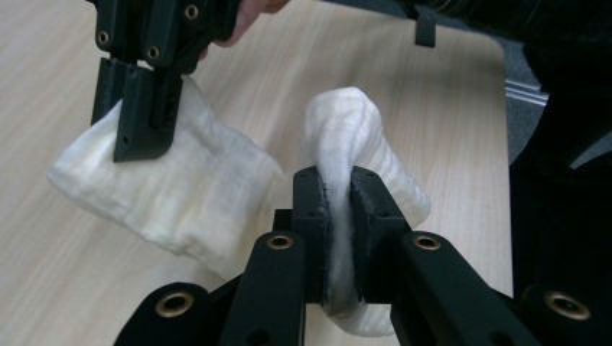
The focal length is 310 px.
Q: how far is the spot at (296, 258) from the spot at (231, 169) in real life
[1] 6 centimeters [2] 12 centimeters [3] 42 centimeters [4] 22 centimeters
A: 2
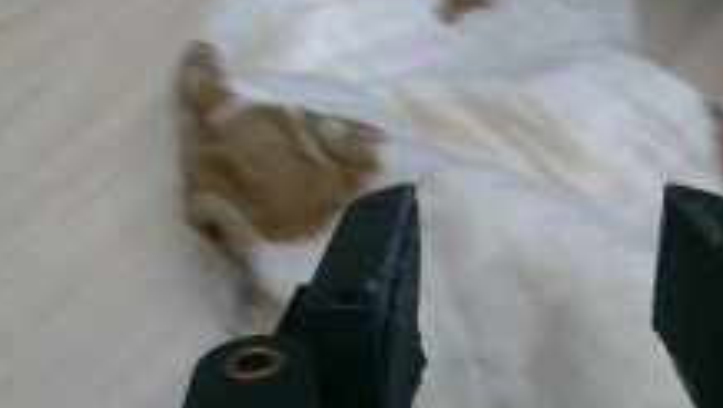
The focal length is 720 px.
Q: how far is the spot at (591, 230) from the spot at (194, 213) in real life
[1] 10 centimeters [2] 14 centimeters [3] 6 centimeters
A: 1
